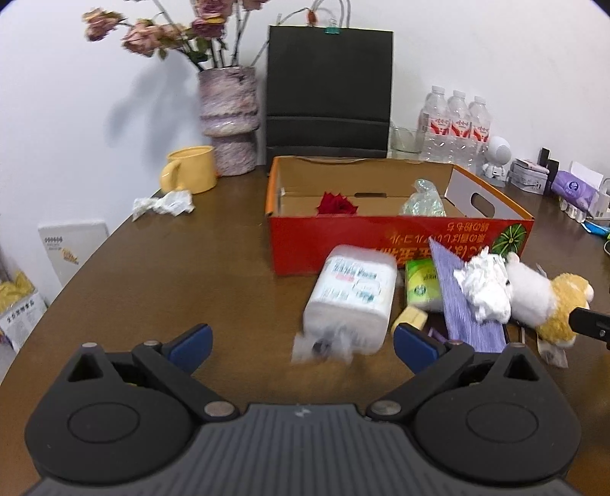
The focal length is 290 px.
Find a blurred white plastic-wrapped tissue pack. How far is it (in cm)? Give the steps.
Location: (351, 299)
Opposite edges: (308, 299), (389, 320)
Span in pixels = sqrt((389 - 308)^2 + (320 - 299)^2) = 84 px
Actual span: about 6.2 cm
Distance from the camera = focal length * actual span / span in pixels = 290 * 6.2 / 84 = 21.4 cm
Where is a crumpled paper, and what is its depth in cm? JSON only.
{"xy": [164, 203], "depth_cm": 43.9}
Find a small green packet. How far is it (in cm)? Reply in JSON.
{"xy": [421, 284], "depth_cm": 25.2}
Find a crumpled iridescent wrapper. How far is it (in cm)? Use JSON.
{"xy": [422, 200], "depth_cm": 36.0}
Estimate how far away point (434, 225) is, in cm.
26.8
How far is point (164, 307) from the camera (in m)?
0.258
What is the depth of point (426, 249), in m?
0.287
